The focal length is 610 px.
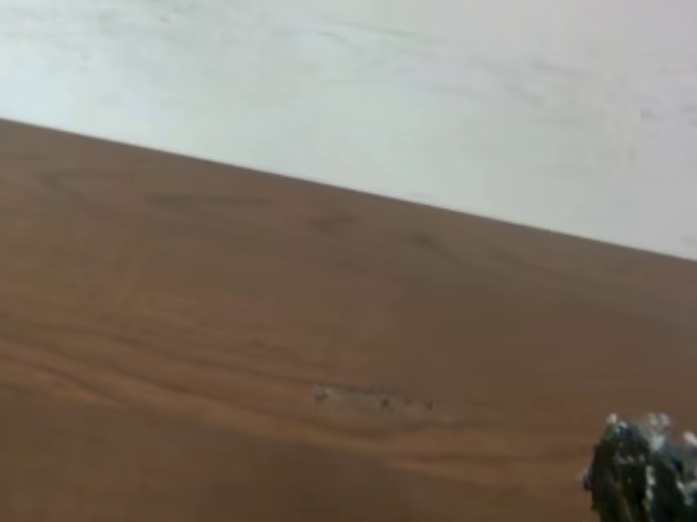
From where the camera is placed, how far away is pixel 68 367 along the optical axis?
0.326 meters

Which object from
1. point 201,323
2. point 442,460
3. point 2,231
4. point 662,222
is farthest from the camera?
point 662,222

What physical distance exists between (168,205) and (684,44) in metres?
0.467

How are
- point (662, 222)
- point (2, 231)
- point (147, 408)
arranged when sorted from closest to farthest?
point (147, 408) → point (2, 231) → point (662, 222)

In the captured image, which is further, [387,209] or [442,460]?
[387,209]

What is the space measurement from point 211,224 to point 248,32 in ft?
0.615

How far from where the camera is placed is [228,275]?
443 millimetres

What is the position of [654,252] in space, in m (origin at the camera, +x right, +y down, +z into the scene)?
(0.308, -0.008, 0.659)

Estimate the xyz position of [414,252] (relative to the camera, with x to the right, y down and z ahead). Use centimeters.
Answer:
(5.5, -0.7, 54.0)

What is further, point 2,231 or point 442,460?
point 2,231

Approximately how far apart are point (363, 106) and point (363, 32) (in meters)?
0.066

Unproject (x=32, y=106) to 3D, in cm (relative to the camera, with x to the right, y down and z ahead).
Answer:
(-31.9, -15.7, 58.3)

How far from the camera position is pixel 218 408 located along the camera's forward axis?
0.329 meters

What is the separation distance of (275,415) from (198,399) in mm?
44

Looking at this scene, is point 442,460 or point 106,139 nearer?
point 442,460

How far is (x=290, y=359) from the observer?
37.8cm

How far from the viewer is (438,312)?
1.532ft

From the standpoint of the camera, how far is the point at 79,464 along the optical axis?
0.276 m

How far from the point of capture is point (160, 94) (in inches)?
22.79

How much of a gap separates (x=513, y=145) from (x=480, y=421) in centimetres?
32.1

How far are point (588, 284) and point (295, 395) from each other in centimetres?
32.6

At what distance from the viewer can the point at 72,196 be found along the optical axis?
0.488m

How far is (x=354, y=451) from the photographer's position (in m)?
0.327
